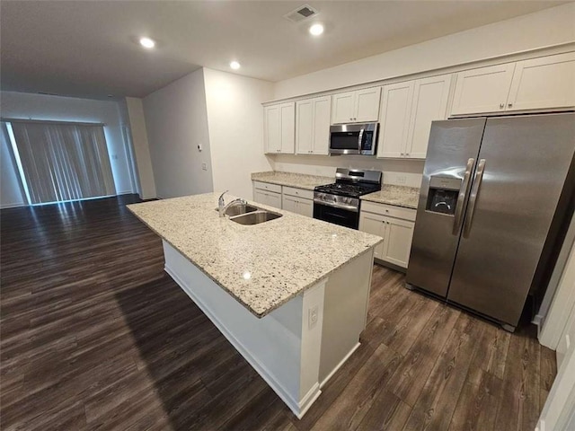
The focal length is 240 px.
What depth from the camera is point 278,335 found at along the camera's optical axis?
1394mm

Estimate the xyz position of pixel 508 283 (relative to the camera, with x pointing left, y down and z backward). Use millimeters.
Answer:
(-1815, 556, -1964)

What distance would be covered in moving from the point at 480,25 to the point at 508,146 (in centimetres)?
148

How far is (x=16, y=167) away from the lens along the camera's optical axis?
18.9 ft

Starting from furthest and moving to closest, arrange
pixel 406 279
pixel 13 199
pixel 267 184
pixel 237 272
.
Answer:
pixel 13 199
pixel 267 184
pixel 406 279
pixel 237 272

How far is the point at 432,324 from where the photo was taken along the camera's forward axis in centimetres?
210

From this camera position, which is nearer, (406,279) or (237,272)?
(237,272)

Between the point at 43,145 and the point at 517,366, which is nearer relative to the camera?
the point at 517,366

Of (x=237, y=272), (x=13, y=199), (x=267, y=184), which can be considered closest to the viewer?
(x=237, y=272)

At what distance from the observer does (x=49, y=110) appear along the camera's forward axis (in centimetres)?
600

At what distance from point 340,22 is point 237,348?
3.07 meters

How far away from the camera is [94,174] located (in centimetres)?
682

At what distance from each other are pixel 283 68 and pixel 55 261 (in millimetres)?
4223

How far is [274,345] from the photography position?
145cm

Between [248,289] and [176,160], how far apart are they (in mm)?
4861

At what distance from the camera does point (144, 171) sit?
645cm

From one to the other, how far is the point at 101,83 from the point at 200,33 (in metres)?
3.36

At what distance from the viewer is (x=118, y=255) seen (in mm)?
3395

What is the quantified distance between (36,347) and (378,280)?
316 centimetres

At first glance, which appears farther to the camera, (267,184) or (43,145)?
(43,145)

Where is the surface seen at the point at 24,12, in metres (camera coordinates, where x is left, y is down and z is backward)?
(2.33, -1.81, -2.13)

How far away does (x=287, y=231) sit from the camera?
1.72 m

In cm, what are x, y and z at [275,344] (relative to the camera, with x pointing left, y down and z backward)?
(7, 78, -144)
